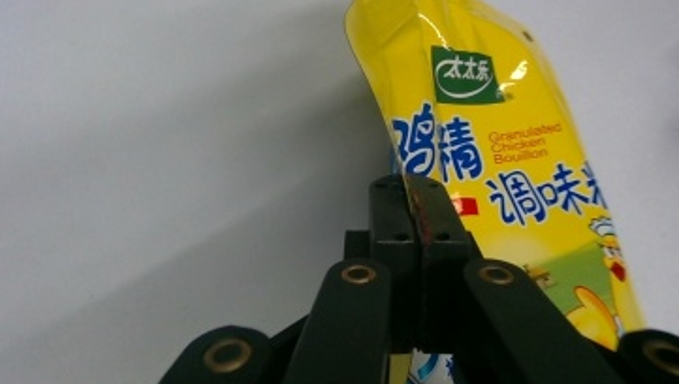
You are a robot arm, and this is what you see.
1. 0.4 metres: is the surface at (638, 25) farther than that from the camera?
no
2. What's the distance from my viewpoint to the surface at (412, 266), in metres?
Maybe 0.082 metres.
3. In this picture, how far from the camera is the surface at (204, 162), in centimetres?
Approximately 13.4 centimetres.
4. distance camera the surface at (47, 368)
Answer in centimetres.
About 10.8 centimetres.
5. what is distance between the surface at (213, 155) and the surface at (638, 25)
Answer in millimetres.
Roughly 249 millimetres in a straight line.
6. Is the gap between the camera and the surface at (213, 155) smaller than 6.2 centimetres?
no
